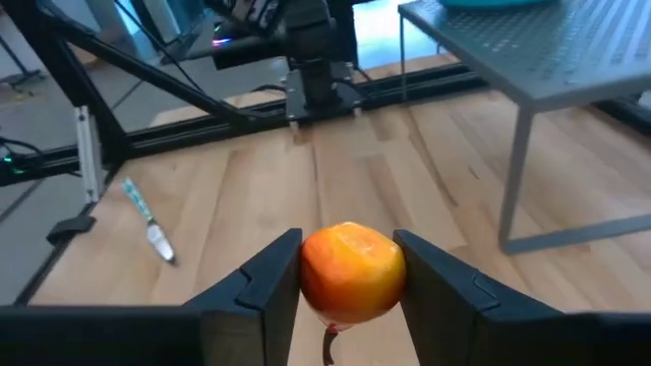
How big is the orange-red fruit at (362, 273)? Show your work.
True size: about 2.8 cm
Endpoints: (301, 273), (405, 273)
Size in the image = 405 - 301 = 104 px
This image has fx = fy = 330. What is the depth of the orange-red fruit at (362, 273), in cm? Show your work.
Depth = focal length * true size / size in the image = 330 * 2.8 / 104 = 8.9 cm
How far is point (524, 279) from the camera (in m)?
0.273
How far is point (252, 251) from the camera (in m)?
0.355
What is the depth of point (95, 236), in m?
0.425
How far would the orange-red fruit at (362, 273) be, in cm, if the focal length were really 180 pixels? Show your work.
Depth = focal length * true size / size in the image = 180 * 2.8 / 104 = 4.8 cm
